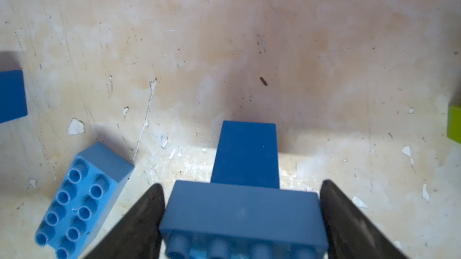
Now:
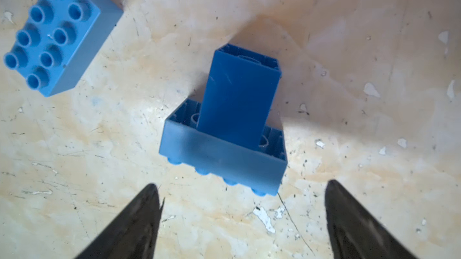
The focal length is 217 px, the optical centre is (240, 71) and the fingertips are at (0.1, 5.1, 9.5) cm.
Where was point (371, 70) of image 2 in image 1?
[354, 186]
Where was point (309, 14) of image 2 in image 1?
[292, 148]
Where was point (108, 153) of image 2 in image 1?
out of view
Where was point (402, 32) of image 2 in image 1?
[371, 152]
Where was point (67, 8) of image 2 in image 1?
[89, 188]
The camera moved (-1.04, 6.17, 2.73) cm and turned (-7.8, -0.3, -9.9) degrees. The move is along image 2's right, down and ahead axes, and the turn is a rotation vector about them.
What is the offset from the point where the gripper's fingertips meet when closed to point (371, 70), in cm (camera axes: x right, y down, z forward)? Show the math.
Same point in image 1: (354, 186)
Lens distortion: small, but non-square pixels can throw off triangulation
Depth by eye ~ 12.2 cm
Right of the camera = (x - centre x) * depth / focal length = (371 - 240) * 12.2 / 217 = 7.4 cm
Down from the camera = (y - centre y) * depth / focal length = (70 - 71) * 12.2 / 217 = -0.1 cm
From the fingertips = (right, down, depth) - fingertips = (7.4, -0.1, 12.2) - (0.1, 5.1, 9.5) = (7.3, -5.2, 2.7) cm
Between the fingers? no
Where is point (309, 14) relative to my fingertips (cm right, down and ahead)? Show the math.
Same point in image 1: (292, 148)
Lens distortion: small, but non-square pixels can throw off triangulation
Depth by eye ~ 12.0 cm
Right of the camera ~ 3.8 cm
Down from the camera ~ -2.9 cm
From the fingertips = (right, down, depth) - fingertips = (3.8, -2.9, 12.0) - (0.1, 5.1, 9.5) = (3.7, -8.0, 2.5) cm
Between the fingers? no
